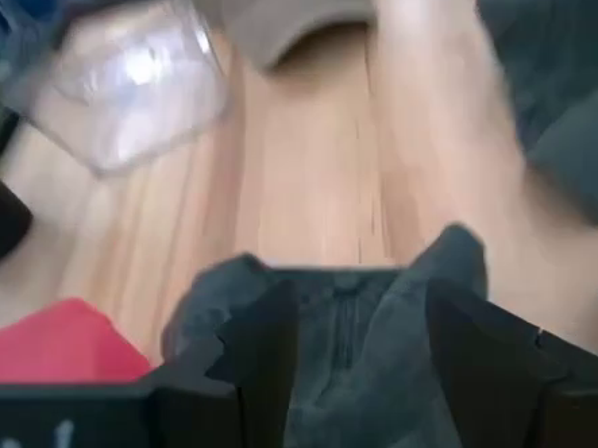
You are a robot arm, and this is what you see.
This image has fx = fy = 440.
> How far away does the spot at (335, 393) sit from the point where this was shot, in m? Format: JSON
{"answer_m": 0.223}
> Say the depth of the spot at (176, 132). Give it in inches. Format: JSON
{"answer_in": 15.9}
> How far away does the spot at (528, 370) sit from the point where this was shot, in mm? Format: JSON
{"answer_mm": 60}
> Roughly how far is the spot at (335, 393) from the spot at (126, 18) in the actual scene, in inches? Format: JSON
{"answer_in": 22.3}
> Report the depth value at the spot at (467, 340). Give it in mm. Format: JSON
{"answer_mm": 79}
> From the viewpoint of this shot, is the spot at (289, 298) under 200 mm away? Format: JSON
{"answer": true}
